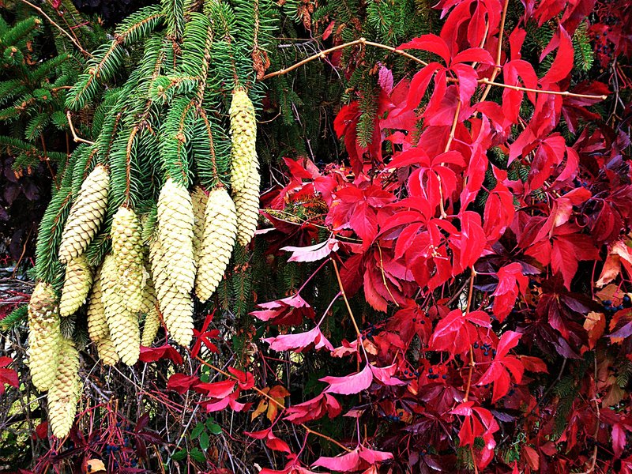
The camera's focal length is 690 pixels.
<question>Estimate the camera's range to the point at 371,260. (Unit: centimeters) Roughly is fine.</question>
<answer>86</answer>
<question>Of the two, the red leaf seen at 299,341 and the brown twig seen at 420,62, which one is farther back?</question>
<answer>red leaf</answer>
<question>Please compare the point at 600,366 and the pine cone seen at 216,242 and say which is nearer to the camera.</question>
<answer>pine cone seen at 216,242</answer>
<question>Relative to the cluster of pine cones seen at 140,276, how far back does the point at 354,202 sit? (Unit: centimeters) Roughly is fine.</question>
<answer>15</answer>
